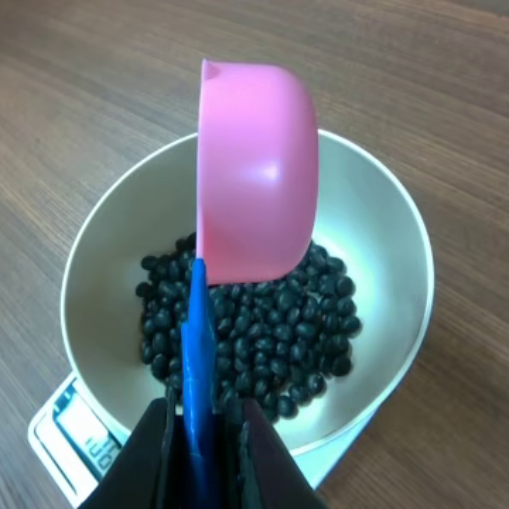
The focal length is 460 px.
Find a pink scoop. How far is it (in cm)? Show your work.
Position in the image: (258, 156)
Endpoints: (198, 172), (316, 173)
Size in pixels = √((316 − 198)² + (173 − 172)²) = 118 px
Actual size ≈ 3.4 cm
Depth = focal length × actual size / size in pixels = 460 × 3.4 / 118 = 13.3 cm
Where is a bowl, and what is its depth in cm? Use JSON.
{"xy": [371, 228], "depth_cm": 23.1}
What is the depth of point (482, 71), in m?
0.342
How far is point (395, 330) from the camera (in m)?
0.206
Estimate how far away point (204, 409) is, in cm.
8.2
